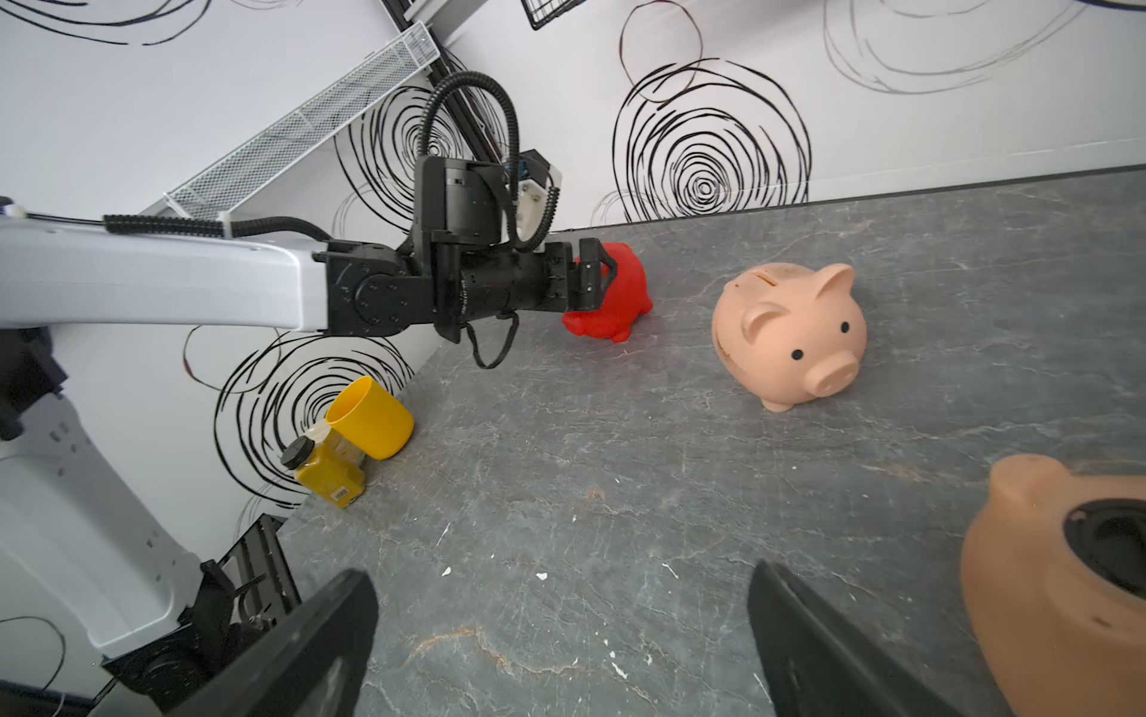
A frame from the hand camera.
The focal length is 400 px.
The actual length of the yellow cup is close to 115 mm.
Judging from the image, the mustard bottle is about 109 mm long.
